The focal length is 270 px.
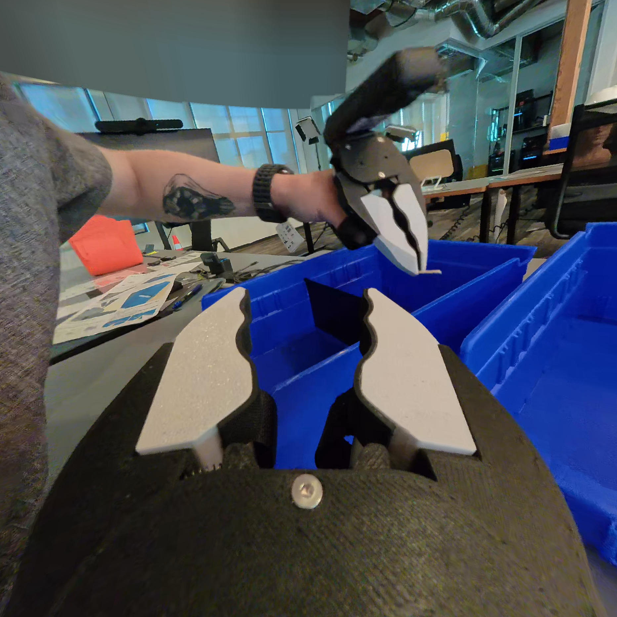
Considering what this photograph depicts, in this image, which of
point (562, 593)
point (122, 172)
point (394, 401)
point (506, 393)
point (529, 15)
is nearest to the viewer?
point (562, 593)

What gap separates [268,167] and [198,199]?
0.314 ft

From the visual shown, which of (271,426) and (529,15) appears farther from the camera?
(529,15)

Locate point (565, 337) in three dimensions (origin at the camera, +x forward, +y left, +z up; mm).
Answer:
(279, -268, -30)

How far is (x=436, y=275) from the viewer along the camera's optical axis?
343 mm

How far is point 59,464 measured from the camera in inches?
10.15

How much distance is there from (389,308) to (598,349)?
28.6 cm

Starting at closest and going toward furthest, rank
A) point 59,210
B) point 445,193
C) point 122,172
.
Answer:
1. point 59,210
2. point 122,172
3. point 445,193

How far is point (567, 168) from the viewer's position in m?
1.459

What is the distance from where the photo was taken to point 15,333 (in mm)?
155

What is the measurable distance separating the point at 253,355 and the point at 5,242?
0.809 ft

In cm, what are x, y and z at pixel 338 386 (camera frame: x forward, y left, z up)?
(16.5, -1.9, -4.9)

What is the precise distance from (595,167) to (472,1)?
378.7 centimetres

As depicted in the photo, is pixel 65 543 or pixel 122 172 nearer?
pixel 65 543

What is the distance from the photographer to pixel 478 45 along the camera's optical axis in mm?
4264

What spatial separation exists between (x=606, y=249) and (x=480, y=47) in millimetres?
6252

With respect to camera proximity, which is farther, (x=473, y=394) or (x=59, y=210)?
(x=59, y=210)

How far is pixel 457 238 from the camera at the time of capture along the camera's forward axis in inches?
127.08

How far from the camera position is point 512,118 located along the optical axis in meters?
4.591

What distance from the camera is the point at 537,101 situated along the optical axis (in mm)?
4824

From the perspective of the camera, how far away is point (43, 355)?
19.2 cm

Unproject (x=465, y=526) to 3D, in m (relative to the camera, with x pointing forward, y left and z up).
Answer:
(0.046, -0.027, -0.037)

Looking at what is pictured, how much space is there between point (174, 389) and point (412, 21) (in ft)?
19.125
